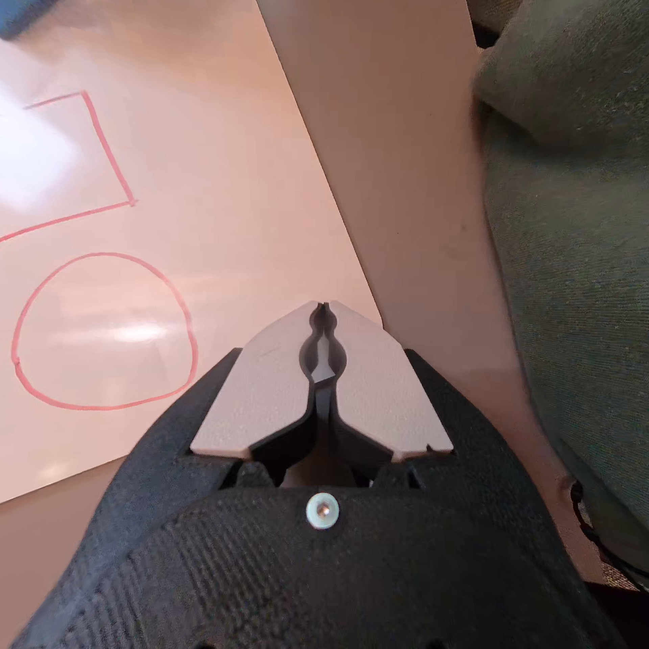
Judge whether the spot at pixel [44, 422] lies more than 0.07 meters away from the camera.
Yep.
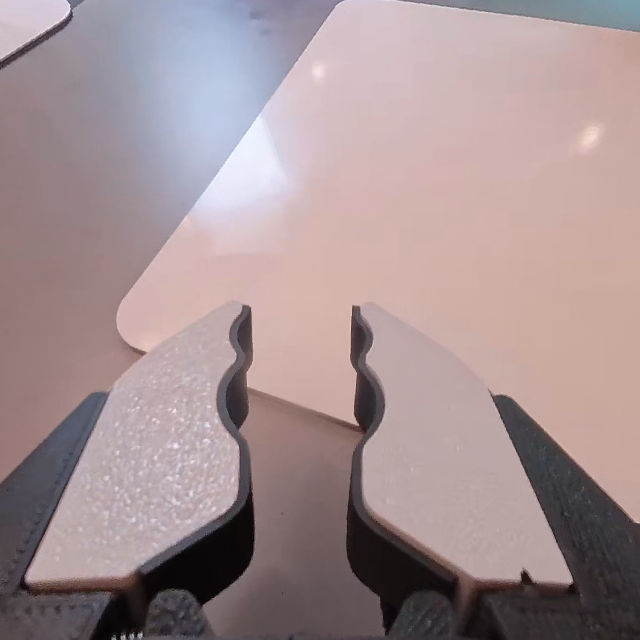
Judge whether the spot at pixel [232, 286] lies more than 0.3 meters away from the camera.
Nope.
